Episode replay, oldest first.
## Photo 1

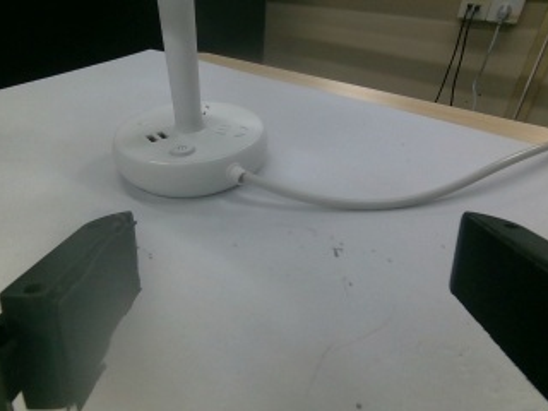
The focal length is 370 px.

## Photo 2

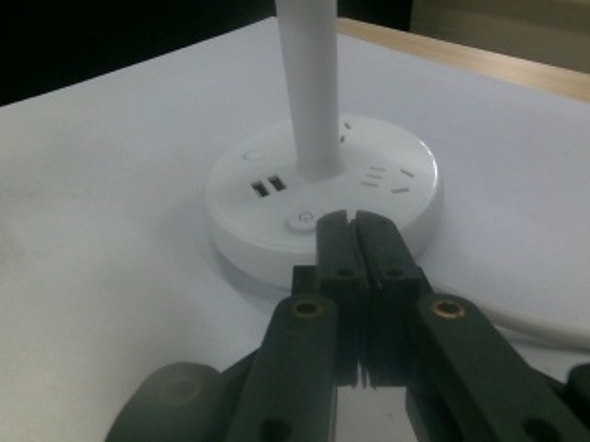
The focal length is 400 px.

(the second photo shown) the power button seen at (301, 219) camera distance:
16.7 centimetres.
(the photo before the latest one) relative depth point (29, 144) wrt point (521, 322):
24.5 centimetres.
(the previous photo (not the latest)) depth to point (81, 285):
6.5 centimetres.
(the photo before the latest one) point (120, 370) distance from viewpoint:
15.5 centimetres.
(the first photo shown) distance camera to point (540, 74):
119.4 centimetres.
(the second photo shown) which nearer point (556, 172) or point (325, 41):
Point (325, 41).
